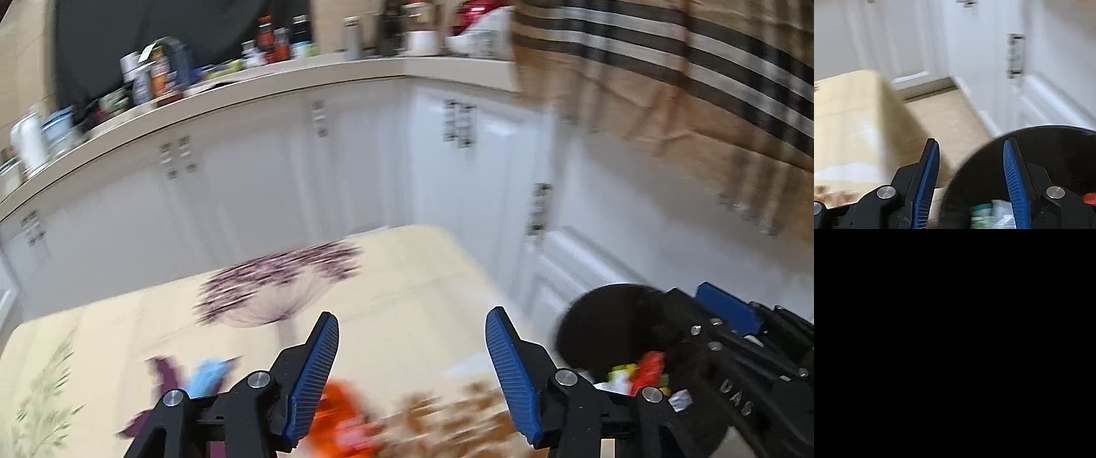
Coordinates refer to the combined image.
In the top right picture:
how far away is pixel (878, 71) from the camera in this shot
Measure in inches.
45.1 in
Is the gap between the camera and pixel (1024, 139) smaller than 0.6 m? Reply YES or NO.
YES
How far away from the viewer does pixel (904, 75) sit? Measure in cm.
121.5 cm
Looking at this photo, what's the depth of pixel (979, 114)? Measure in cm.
101.9 cm
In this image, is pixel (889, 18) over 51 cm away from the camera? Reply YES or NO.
YES
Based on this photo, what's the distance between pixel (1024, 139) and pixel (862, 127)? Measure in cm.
21.2 cm
